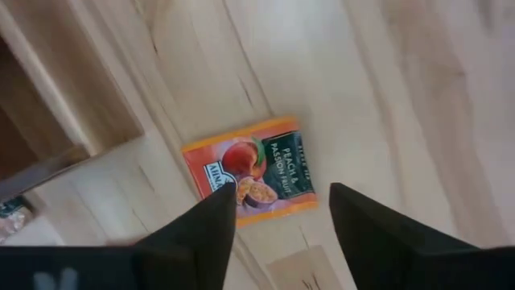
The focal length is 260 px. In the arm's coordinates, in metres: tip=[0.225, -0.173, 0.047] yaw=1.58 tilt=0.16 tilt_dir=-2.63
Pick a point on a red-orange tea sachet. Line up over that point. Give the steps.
Red-orange tea sachet: at (251, 171)
Where the gripper would land: (282, 157)
Error right in the picture ≈ -0.019 m
Error up in the picture ≈ -0.009 m
Picture right, in the arm's axes = (cos(yaw), sin(yaw)) = (cos(1.58), sin(1.58)) = (-0.009, 1.000)
Picture up, in the arm's axes = (-sin(yaw), cos(yaw)) = (-1.000, -0.009)
Move = error right × picture right + error up × picture up = -0.019 × (-0.009, 1.000) + (-0.009) × (-1.000, -0.009) = (0.009, -0.019) m
Goal = tip + move = (0.225, -0.173) + (0.009, -0.019) = (0.234, -0.192) m
Distance to move = √(0.009² + (-0.019)²) = 0.021 m
Lined up before the move (within 0.02 m)? 0.021 ≥ 0.02, so no
